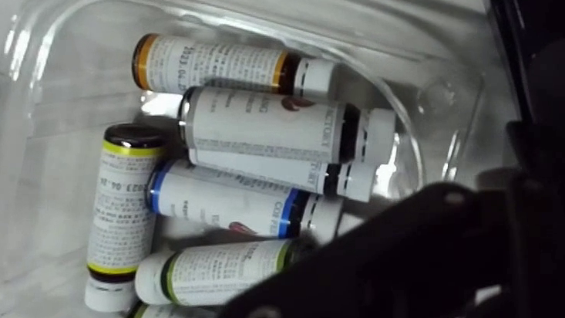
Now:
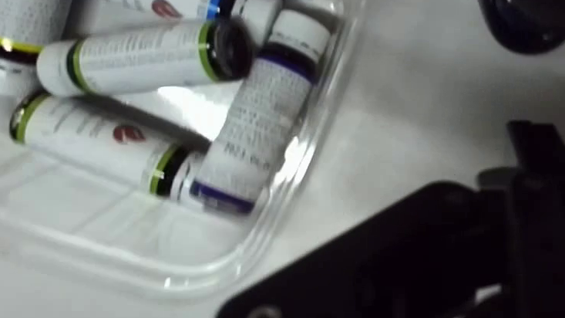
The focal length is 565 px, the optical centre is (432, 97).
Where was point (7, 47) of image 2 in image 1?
[108, 272]
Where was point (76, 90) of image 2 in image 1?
[169, 301]
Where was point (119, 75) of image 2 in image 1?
[209, 297]
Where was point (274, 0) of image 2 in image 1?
[336, 209]
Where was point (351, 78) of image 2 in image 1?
hidden
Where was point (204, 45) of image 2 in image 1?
hidden
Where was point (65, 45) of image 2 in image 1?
[158, 264]
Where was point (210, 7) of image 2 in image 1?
[282, 221]
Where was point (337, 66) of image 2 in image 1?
hidden
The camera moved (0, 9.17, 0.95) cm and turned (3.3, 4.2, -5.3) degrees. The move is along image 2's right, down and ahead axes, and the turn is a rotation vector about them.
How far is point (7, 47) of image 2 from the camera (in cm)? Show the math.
Match in image 1: (108, 272)
Lens distortion: small
With the camera's turn undone = (108, 272) rotated by (-3.3, -4.2, 5.3) degrees = (26, 283)
Disparity in y = 283 − 47 = 236 px
Pixels from centre = 283 − 97 = 186 px
Depth = (focal length × move down − pixels from centre × move ahead) ÷ disparity = (565 × 9.17 − 186 × 0.95) ÷ 236 = (5181.05 − 176.7) ÷ 236 = 5004.35 ÷ 236 = 21.2 cm
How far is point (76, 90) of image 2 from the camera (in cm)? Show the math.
Match in image 1: (169, 301)
Lens distortion: small
With the camera's turn undone = (169, 301) rotated by (-3.3, -4.2, 5.3) degrees = (89, 319)
Disparity in y = 319 − 90 = 229 px
Pixels from centre = 319 − 97 = 222 px
Depth = (focal length × move down − pixels from centre × move ahead) ÷ disparity = (565 × 9.17 − 222 × 0.95) ÷ 229 = (5181.05 − 210.9) ÷ 229 = 4970.15 ÷ 229 = 21.7 cm
